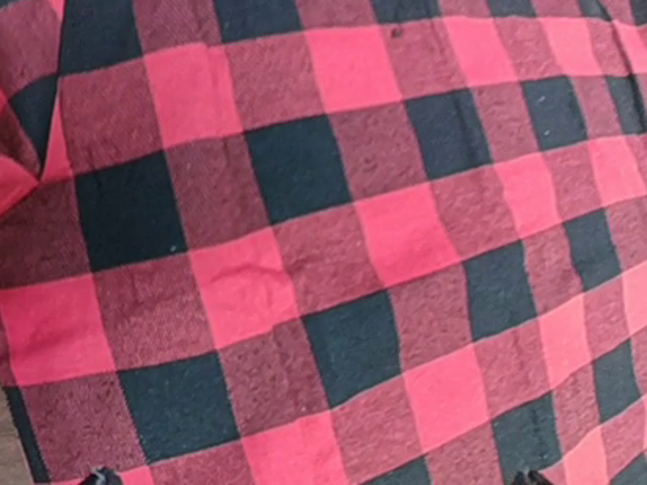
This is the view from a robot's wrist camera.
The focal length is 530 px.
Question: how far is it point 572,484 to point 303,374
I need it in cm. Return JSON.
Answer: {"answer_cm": 17.3}

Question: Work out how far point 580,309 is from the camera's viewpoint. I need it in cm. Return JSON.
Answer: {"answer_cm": 26.4}

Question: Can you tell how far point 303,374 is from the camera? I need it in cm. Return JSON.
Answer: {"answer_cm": 20.9}

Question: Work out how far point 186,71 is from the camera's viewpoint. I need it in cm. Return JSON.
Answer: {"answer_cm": 19.8}

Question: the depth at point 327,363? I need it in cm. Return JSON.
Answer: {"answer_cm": 21.2}

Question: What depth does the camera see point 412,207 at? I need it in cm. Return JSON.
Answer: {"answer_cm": 23.2}

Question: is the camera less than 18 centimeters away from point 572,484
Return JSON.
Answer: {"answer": false}

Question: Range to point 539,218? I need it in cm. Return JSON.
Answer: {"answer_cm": 25.8}

